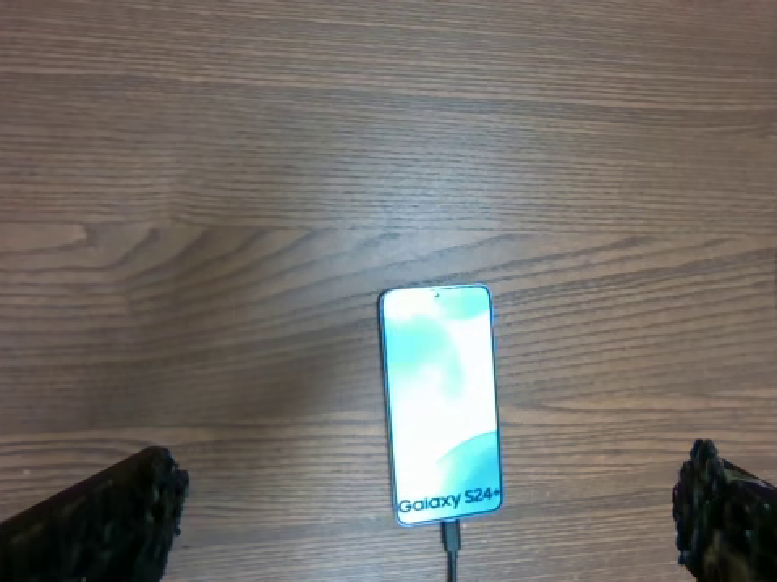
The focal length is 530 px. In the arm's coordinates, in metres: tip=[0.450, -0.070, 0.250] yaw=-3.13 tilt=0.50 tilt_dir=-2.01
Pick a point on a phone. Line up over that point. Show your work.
Phone: pixel (437, 317)
Going straight down, the gripper lands at: (344, 338)
Gap right in the image ≈ 0.059 m
Gap up in the image ≈ 0.014 m
Image right, in the arm's axes = (cos(yaw), sin(yaw)) = (cos(-3.13), sin(-3.13)) = (-1.000, -0.012)
Image up, in the arm's axes = (-sin(yaw), cos(yaw)) = (0.012, -1.000)
Move = gap right × image right + gap up × image up = 0.059 × (-1.000, -0.012) + 0.014 × (0.012, -1.000) = (-0.059, -0.015) m
Target = tip + move = (0.450, -0.070) + (-0.059, -0.015) = (0.391, -0.085) m
Length of the move = √((-0.059)² + (-0.015)²) = 0.061 m
Lined up to begin with (within 0.02 m)? 0.061 ≥ 0.02, so no
